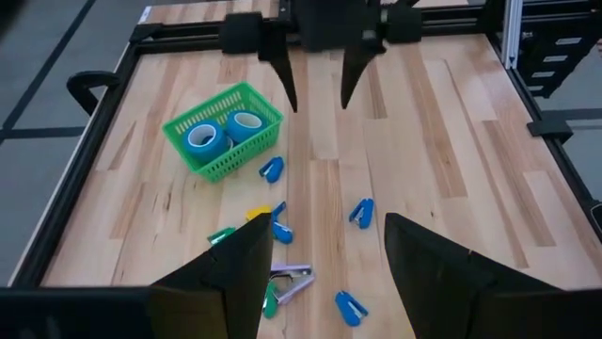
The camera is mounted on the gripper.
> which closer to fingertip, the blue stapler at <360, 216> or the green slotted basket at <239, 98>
blue stapler
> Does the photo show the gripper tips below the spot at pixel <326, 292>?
no
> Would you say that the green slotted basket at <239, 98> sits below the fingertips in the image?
no
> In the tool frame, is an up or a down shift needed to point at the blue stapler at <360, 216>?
down
